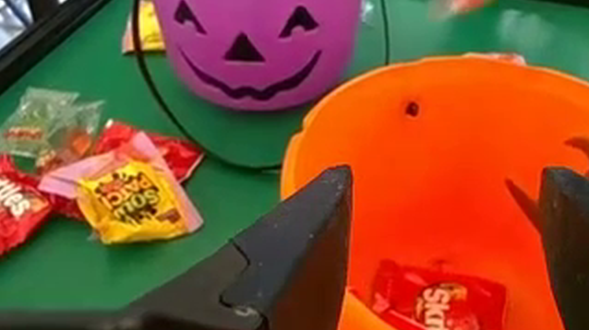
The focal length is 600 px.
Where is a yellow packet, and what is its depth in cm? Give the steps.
Location: (137, 209)
Opposite edges: (90, 224), (181, 188)
Apparent span = sqrt((181 - 90)^2 + (224 - 188)^2) = 98 px
Actual span ≈ 5.6 cm
Depth = focal length * actual span / apparent span = 600 * 5.6 / 98 = 34.3 cm
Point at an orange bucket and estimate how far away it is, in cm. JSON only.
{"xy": [442, 126], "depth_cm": 32.1}
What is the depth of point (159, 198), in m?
0.371
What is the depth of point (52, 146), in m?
0.404
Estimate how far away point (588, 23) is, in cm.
61.9
